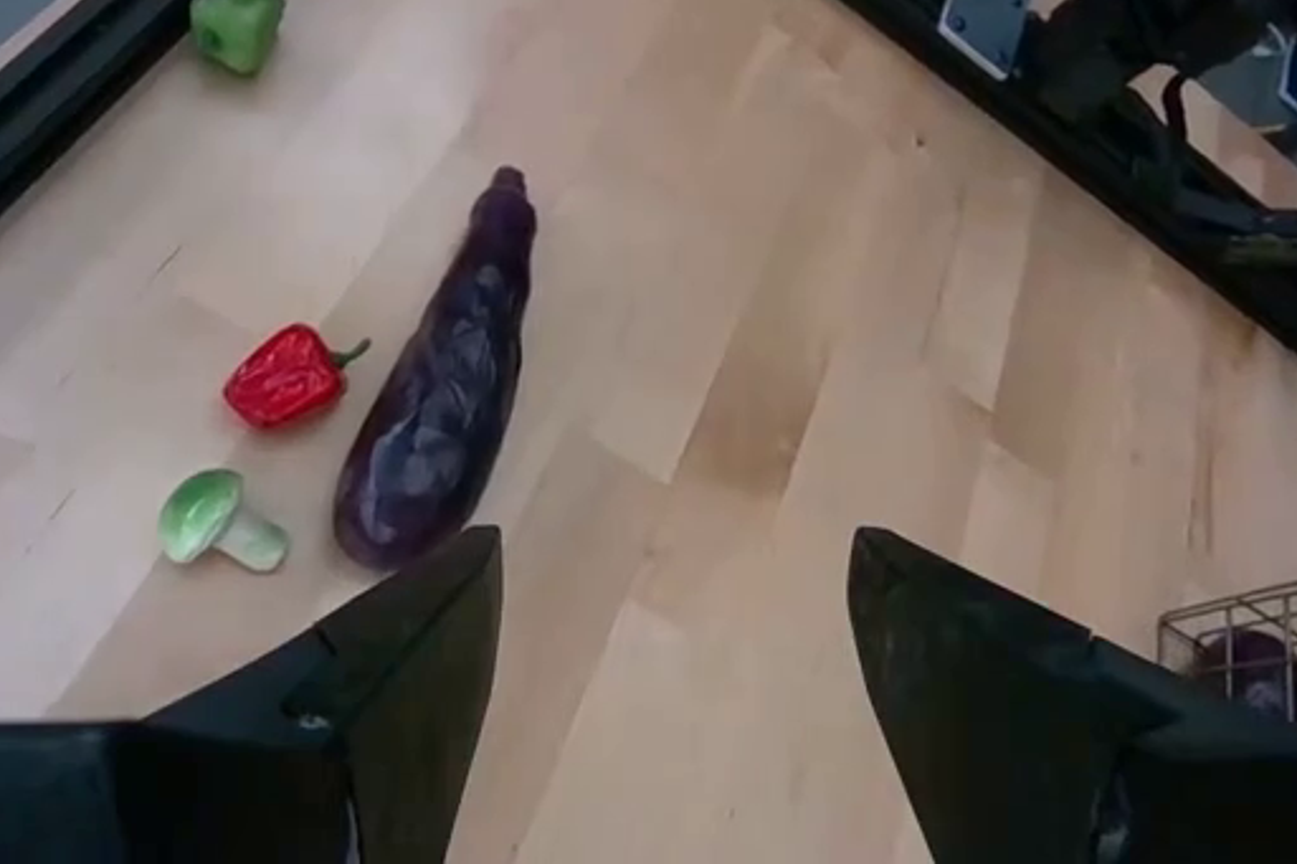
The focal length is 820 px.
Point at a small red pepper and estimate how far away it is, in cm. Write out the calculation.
Location: (290, 376)
Edges: (269, 337), (326, 405)
Size in the image = √((326 − 269)² + (405 − 337)²) = 89 px
Real size ≈ 2.8 cm
Depth = focal length × real size / size in the image = 820 × 2.8 / 89 = 25.8 cm
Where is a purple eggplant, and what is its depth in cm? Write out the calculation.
Location: (436, 386)
Edges: (405, 350), (513, 404)
Size in the image = √((513 − 405)² + (404 − 350)²) = 121 px
Real size ≈ 3.9 cm
Depth = focal length × real size / size in the image = 820 × 3.9 / 121 = 26.4 cm
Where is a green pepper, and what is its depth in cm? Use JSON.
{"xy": [239, 19], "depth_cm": 28.3}
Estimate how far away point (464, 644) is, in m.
0.09
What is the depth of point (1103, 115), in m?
0.49
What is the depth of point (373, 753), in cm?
6.3
